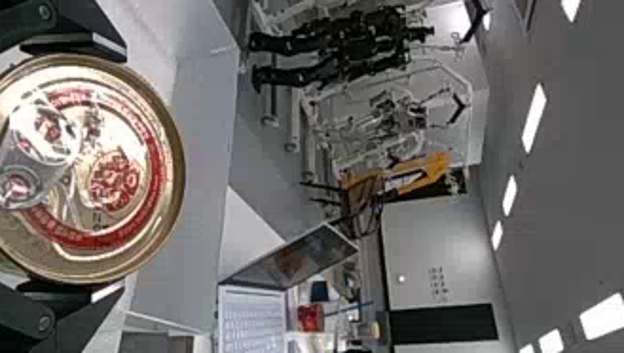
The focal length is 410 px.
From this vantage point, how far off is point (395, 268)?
Around 7.35 meters.
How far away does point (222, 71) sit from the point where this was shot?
Around 0.48 meters.
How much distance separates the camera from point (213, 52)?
Around 0.49 meters.
